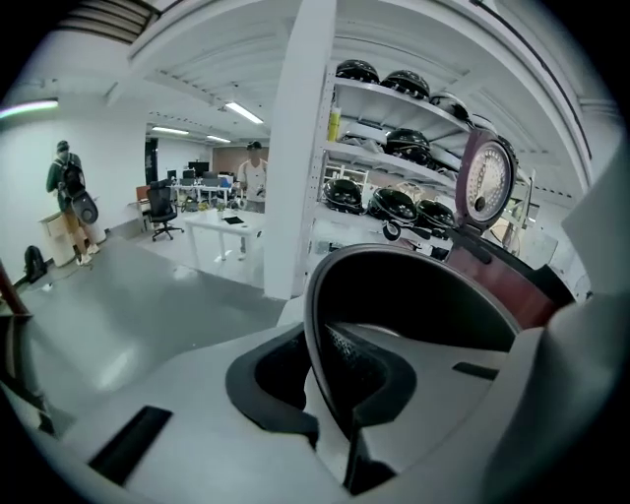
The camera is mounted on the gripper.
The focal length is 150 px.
The surface at (204, 277) — depth? I need it in centimeters. A rough figure will do. Digits only.
=> 124
I want to know how far the surface at (190, 190) is from the camera. I need it in centimeters. A rough figure will do. Digits only.
=> 410
Let me know the depth of the surface at (276, 236). I need it in centimeters. A rough figure will do. Digits only.
=> 95
Distance of the surface at (214, 321) from the lens? I need it in centimeters. A rough figure will do. Digits only.
=> 88
For the log: distance between the surface at (433, 207) and the surface at (276, 236)? I need it in centimeters. A rough figure will do. Digits only.
=> 123
How far does the camera sit from the surface at (236, 287)? I need it in centimeters. A rough figure will do. Digits only.
=> 122
Which has the larger distance to the camera, the surface at (408, 159) or the surface at (433, 207)?
=> surface at (433, 207)
